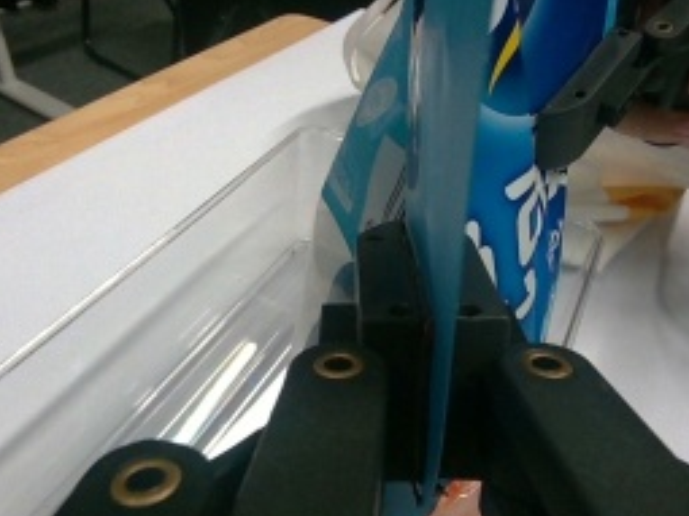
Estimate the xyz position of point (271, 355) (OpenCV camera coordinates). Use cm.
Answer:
(-3.6, 4.8, 29.2)

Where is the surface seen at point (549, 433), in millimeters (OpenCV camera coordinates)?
(22, 19, 62)

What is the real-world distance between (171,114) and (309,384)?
43.0 cm

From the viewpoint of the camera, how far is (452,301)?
0.07 meters

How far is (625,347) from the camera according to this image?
0.32 meters

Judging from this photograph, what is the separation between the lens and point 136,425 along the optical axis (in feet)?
0.84

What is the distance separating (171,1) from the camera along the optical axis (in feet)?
6.81

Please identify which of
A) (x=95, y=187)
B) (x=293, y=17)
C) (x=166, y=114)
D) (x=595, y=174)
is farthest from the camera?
(x=293, y=17)

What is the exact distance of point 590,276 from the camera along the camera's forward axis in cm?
34.6

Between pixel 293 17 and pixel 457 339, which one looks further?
pixel 293 17

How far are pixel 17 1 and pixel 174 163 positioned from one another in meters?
2.16

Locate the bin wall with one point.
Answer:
(117, 282)

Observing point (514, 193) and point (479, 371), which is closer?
point (479, 371)

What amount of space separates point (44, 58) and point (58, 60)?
0.174ft

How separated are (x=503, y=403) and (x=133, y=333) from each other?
254 mm

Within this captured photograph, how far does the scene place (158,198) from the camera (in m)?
0.38

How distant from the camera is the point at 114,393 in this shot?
268 millimetres

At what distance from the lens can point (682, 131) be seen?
230 millimetres
